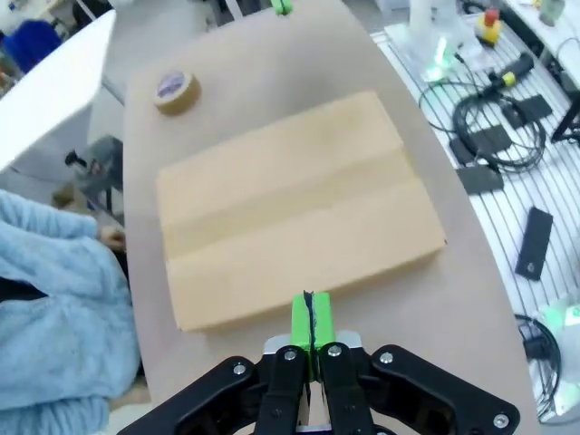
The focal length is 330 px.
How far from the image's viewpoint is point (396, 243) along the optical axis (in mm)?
370

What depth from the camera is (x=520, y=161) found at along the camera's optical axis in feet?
1.872

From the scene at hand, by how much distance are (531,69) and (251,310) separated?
2.936ft

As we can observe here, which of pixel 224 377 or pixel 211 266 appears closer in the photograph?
pixel 224 377

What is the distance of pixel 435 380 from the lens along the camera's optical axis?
85 millimetres

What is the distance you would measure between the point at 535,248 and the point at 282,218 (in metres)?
0.517

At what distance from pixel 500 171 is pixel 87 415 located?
992 millimetres

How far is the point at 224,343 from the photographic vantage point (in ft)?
1.572

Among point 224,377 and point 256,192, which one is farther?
point 256,192

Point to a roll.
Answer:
(178, 90)

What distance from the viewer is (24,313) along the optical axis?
395 millimetres

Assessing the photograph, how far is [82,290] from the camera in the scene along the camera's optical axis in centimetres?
51.5

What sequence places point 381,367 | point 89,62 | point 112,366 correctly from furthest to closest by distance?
point 89,62, point 112,366, point 381,367

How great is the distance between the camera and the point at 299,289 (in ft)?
1.244

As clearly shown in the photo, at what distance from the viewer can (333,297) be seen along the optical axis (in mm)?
465

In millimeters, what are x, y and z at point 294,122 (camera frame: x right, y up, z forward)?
(8, 143, 460)

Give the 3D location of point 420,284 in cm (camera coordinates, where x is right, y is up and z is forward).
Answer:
(19.0, -9.0, 44.4)

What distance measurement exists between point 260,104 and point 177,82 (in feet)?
0.656
